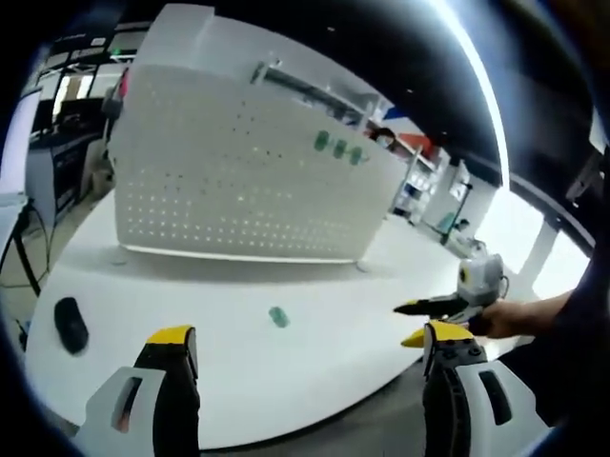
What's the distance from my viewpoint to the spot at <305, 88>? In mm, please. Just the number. 2118
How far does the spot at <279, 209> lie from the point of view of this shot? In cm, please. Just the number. 44.0
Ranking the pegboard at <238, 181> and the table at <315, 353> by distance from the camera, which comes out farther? pegboard
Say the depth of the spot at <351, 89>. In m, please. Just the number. 2.682
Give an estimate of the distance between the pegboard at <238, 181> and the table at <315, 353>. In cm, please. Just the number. 34.6
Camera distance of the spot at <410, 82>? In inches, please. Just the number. 85.6
